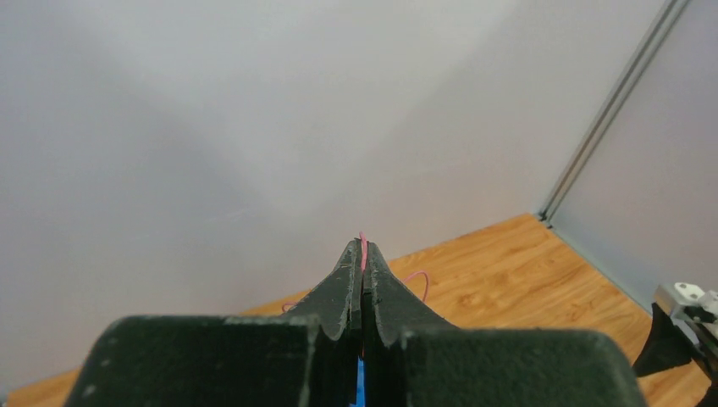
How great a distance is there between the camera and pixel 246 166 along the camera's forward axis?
47.4 centimetres

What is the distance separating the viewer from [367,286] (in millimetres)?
96

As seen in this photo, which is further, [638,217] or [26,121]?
[638,217]

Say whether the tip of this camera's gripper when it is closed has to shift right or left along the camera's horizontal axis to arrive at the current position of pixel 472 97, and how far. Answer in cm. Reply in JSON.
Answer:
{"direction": "right", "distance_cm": 17.6}

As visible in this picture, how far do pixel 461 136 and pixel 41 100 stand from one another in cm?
56.4

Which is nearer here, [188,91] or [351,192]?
[188,91]

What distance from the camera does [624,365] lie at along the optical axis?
0.032 m

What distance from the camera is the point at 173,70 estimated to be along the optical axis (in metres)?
0.362

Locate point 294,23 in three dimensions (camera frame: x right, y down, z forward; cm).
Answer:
(-7.6, -19.6, 39.0)

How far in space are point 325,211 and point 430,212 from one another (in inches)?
10.03

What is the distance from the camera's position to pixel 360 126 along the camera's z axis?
523mm

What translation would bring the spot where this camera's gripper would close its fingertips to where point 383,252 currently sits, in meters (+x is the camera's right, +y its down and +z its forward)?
(0.040, 0.077, 0.615)

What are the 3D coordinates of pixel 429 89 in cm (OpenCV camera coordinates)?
(9.5, -17.4, 54.3)

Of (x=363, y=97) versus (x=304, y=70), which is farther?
(x=363, y=97)

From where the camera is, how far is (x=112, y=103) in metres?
0.354

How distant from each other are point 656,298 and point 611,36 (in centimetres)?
49.5

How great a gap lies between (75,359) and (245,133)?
0.436m

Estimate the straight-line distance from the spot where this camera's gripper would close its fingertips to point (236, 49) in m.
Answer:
0.321

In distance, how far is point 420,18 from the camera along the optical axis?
459 mm

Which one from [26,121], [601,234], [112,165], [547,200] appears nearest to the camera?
[26,121]

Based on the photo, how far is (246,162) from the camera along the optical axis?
47.0cm

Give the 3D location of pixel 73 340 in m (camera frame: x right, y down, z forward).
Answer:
(-0.416, 0.190, 0.514)

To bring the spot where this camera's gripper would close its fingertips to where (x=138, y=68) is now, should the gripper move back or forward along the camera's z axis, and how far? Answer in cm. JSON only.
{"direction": "forward", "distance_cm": 19.6}

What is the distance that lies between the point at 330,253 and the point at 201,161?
0.309 m

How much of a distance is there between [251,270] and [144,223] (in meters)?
0.192

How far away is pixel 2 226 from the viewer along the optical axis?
37.7cm

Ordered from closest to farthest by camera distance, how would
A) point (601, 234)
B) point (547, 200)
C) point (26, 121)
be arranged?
point (26, 121)
point (601, 234)
point (547, 200)
